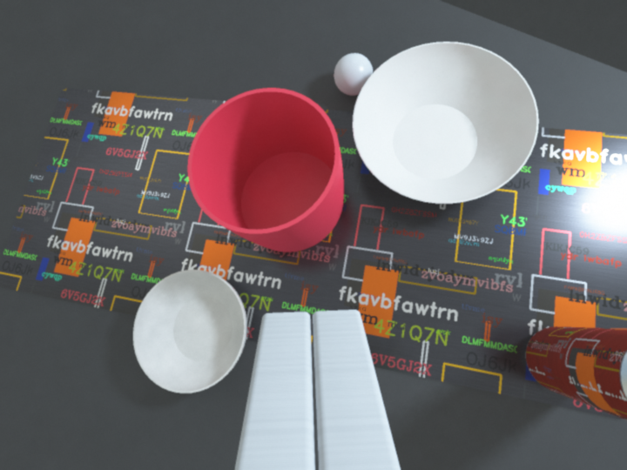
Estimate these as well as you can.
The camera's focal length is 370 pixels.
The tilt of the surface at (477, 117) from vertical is 50°.
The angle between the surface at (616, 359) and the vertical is 0°.
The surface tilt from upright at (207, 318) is 90°.
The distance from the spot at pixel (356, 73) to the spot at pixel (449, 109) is 10cm.
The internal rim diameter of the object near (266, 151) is 11cm.
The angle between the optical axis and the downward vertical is 16°.
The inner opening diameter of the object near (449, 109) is 15cm.
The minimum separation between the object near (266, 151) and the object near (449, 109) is 2cm.
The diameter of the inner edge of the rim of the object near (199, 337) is 11cm.
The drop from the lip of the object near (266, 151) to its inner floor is 10cm.
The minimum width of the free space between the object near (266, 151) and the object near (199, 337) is 4cm.
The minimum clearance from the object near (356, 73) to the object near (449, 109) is 2cm.
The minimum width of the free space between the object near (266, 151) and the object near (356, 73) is 7cm.
